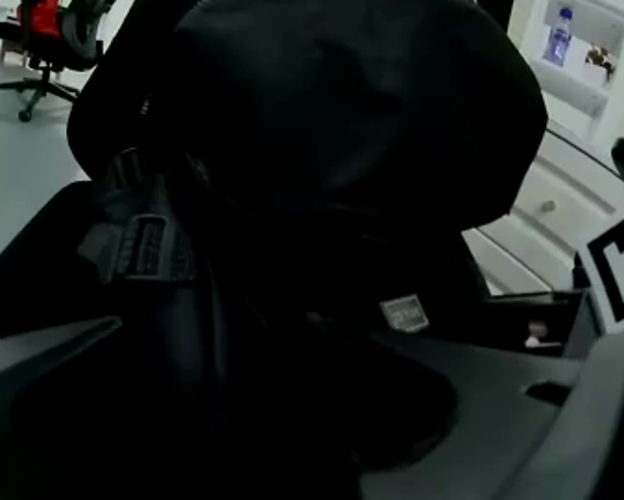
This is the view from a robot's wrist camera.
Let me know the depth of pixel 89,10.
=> I'd say 29.3 in.
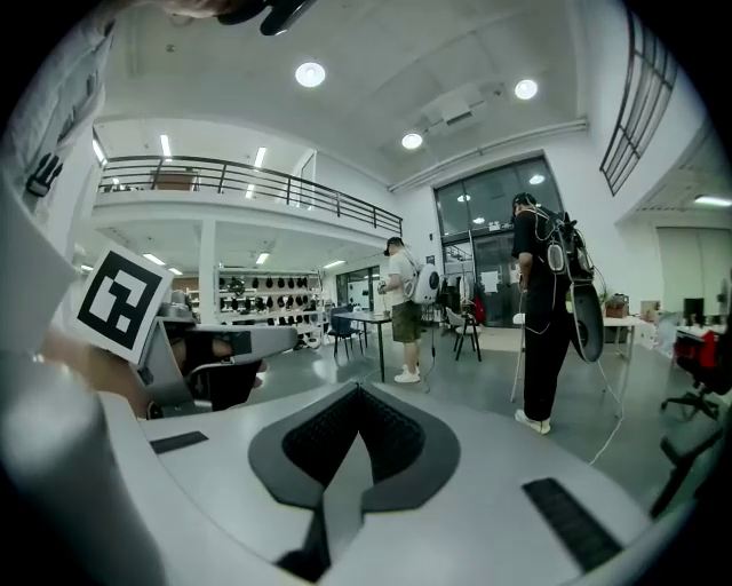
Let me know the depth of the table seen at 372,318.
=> I'd say 86.9 in.
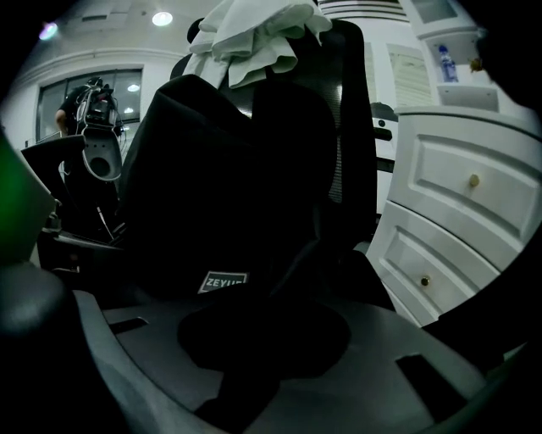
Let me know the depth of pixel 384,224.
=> I'd say 10.8 in.
